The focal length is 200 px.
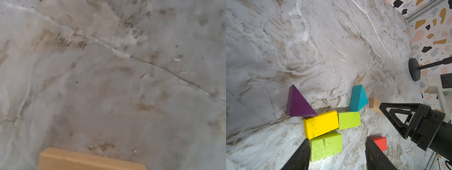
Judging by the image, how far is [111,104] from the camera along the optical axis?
0.392ft

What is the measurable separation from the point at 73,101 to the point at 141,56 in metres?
0.046

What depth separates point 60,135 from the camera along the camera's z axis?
12.1 centimetres

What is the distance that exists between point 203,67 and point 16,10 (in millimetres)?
116

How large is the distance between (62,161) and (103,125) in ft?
0.099

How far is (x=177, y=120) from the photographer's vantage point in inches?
4.60

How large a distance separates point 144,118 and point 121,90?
20 millimetres

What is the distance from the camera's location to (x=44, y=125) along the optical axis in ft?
0.399

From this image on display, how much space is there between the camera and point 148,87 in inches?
4.67

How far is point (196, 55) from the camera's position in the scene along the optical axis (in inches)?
4.64

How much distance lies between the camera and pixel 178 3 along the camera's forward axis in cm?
12.0

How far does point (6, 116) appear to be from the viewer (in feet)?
0.405

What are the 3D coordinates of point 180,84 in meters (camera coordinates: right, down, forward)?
(0.036, 0.000, 0.118)

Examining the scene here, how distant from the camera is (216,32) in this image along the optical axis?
0.386ft

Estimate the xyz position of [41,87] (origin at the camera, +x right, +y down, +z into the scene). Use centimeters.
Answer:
(-4.6, 0.2, 12.3)

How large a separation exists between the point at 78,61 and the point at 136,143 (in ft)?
0.185

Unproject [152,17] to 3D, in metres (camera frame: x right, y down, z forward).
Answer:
(0.021, -0.034, 0.120)

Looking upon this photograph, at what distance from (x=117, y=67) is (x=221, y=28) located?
2.25 inches
